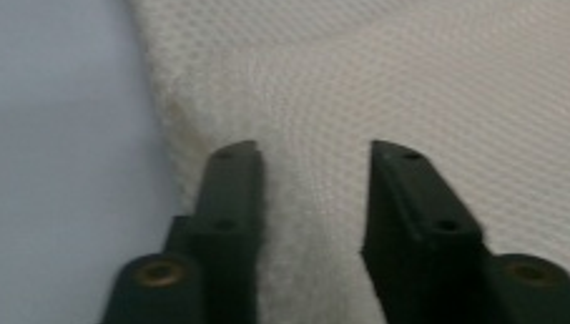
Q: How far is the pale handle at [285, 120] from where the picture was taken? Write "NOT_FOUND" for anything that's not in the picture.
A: NOT_FOUND
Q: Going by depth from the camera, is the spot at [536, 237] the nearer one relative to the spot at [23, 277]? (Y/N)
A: N
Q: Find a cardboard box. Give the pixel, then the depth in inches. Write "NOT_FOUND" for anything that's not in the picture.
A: NOT_FOUND
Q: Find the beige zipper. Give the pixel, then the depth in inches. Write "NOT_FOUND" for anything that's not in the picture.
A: NOT_FOUND
